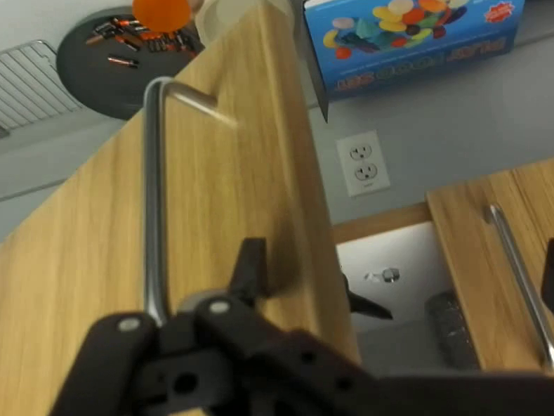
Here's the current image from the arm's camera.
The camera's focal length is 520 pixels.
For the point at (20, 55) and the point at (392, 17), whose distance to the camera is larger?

the point at (20, 55)

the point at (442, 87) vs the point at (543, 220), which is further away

the point at (442, 87)

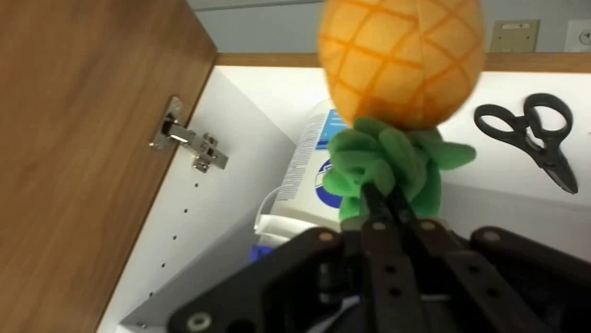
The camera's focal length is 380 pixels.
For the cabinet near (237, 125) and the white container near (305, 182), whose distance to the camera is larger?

the cabinet

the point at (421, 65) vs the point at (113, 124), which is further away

the point at (113, 124)

